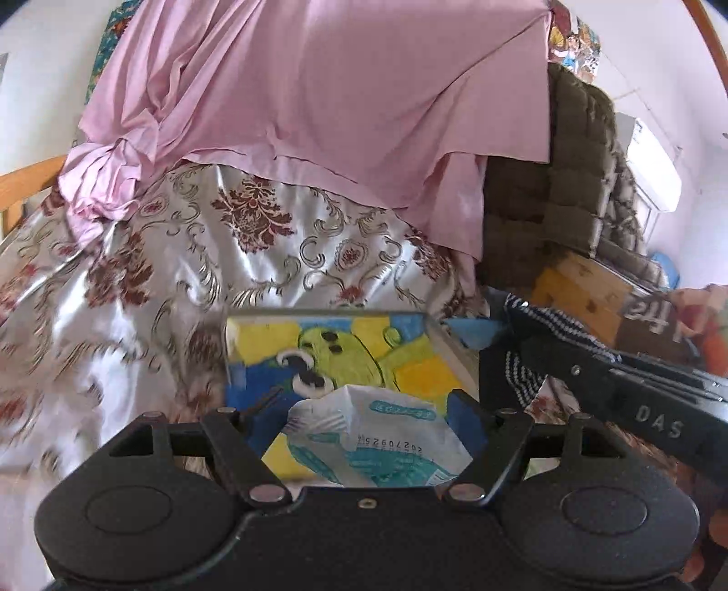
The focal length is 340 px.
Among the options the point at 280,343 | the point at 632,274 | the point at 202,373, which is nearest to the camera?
the point at 202,373

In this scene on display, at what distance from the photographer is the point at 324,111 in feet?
2.623

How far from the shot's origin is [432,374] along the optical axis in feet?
1.691

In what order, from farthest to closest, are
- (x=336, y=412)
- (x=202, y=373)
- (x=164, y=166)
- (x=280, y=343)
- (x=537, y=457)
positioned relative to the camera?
(x=164, y=166), (x=280, y=343), (x=202, y=373), (x=336, y=412), (x=537, y=457)

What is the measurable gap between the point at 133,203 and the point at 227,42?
1.723ft

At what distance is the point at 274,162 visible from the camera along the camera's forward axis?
63.8cm

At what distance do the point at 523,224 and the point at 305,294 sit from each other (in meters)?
0.545

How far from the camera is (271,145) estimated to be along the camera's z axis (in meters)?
0.679

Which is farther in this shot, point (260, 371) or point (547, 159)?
point (547, 159)

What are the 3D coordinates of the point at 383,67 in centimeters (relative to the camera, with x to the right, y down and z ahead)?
(4.4, -70.9, 79.2)

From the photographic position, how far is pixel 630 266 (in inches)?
26.97

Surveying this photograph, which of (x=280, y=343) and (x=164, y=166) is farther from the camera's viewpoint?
(x=164, y=166)

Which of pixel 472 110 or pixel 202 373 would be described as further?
pixel 472 110

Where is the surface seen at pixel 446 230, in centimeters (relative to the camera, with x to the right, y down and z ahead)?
(18.0, -19.4, 75.6)

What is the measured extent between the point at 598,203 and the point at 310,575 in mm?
808

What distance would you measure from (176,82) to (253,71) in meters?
0.208

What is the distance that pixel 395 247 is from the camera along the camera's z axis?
0.625 m

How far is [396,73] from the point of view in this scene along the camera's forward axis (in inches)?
31.92

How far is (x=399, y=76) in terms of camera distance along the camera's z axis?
817mm

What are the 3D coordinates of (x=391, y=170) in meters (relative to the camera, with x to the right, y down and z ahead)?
(0.067, -0.412, 0.918)

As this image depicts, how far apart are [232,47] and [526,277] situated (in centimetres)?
97.2

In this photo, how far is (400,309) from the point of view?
0.596 metres

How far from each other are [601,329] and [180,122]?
1.075 metres
